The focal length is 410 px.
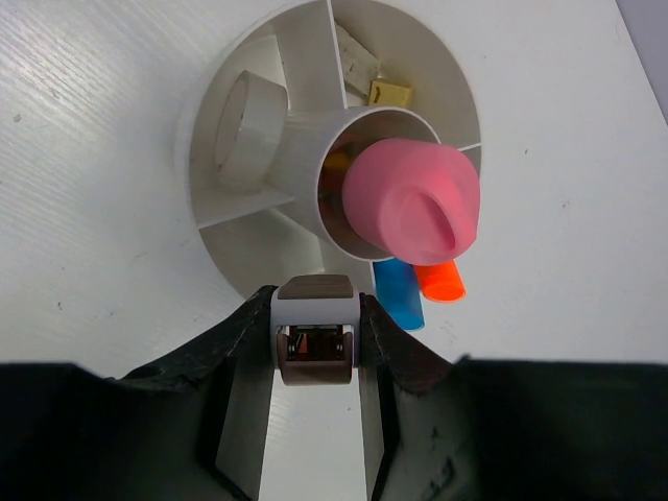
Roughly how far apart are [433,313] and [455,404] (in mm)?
332

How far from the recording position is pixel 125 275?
0.803 ft

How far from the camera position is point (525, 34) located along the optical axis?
1.036 feet

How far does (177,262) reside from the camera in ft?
0.839

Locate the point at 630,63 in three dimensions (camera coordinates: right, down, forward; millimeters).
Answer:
(274, -176, 374)

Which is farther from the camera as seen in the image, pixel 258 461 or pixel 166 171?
pixel 166 171

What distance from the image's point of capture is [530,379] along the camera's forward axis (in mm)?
33

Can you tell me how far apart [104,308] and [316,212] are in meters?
0.166

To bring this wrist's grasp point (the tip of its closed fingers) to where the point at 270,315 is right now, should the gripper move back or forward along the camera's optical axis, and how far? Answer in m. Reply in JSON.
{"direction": "back", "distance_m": 0.021}

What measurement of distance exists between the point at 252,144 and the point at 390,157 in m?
0.072

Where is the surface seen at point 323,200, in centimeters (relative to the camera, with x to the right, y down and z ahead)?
(-0.4, -2.2, 16.7)

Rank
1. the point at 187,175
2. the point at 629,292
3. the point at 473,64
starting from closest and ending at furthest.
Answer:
the point at 187,175
the point at 473,64
the point at 629,292

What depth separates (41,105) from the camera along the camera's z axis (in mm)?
204

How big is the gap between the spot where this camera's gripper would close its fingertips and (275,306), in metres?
0.023

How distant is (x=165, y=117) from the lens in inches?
9.03

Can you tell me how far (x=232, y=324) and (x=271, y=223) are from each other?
0.562 feet

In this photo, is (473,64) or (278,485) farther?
(278,485)

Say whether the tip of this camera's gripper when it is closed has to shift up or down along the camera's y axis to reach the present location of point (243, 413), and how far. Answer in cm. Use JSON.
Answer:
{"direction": "down", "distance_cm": 2.0}

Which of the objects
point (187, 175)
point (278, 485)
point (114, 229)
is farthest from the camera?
point (278, 485)

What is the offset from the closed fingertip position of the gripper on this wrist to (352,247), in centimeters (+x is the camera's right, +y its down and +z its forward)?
(1.4, -1.9, 1.9)

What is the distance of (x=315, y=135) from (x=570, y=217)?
341 millimetres

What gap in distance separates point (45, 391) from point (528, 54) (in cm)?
38.0

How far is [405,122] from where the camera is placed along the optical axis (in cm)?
16.4

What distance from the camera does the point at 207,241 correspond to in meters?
0.169

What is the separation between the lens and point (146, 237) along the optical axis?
24.3cm

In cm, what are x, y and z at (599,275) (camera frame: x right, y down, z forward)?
(29.7, 2.3, 45.3)

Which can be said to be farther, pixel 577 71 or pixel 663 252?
pixel 663 252
